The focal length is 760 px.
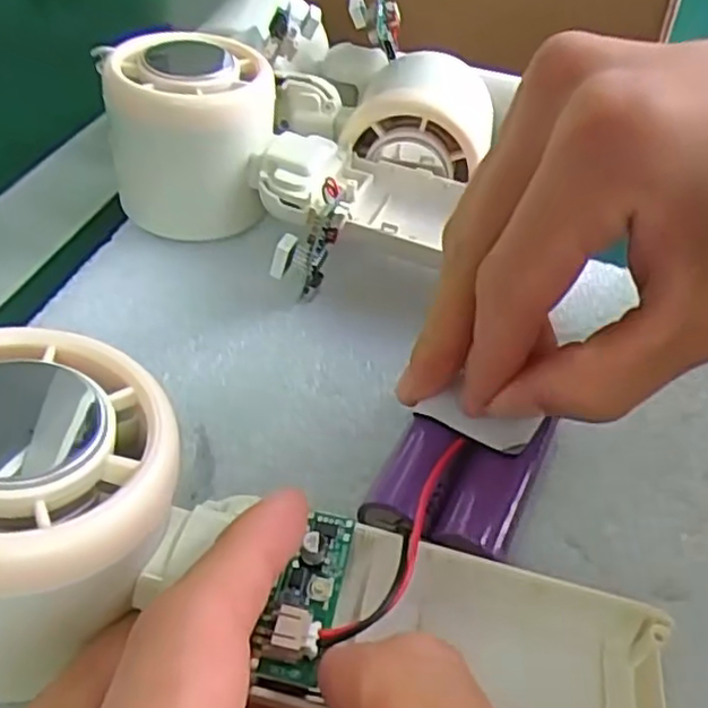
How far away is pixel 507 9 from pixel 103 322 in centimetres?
24.9

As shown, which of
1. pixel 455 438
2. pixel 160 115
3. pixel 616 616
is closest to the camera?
pixel 616 616

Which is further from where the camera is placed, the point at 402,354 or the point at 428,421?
the point at 402,354

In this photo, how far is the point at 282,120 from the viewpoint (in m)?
0.312

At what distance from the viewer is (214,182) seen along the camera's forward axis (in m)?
0.257

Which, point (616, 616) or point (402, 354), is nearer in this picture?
point (616, 616)

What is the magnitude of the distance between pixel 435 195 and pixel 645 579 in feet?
0.481

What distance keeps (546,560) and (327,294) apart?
0.373ft

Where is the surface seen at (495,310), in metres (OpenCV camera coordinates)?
(0.031, -0.010, 0.166)

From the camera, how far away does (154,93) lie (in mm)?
236

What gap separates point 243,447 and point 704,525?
124 millimetres

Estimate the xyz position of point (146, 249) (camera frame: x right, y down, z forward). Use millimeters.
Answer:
(-73, -37, 267)

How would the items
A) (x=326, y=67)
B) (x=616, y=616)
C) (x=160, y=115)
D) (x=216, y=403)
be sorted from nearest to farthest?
(x=616, y=616) < (x=216, y=403) < (x=160, y=115) < (x=326, y=67)

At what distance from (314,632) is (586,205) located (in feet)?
0.314

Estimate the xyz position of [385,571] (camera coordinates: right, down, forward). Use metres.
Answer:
(0.007, 0.048, 0.169)

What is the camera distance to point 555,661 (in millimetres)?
165

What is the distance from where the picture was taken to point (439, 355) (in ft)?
0.624

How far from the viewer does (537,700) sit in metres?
0.161

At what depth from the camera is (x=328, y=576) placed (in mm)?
155

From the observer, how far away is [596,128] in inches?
5.57

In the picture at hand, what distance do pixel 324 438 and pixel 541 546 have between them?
64mm

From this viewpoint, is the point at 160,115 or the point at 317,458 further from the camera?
the point at 160,115

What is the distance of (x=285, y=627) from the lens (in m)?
0.140
